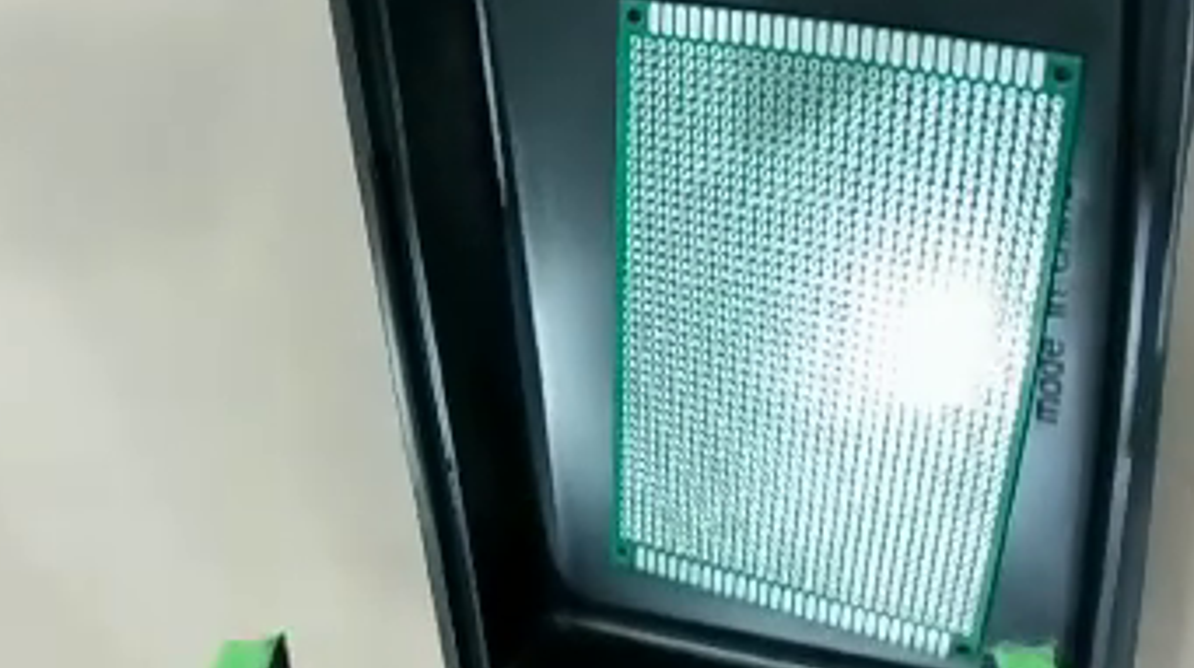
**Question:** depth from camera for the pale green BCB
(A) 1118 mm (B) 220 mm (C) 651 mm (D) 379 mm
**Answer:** B

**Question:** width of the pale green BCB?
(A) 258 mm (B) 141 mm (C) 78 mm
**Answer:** C

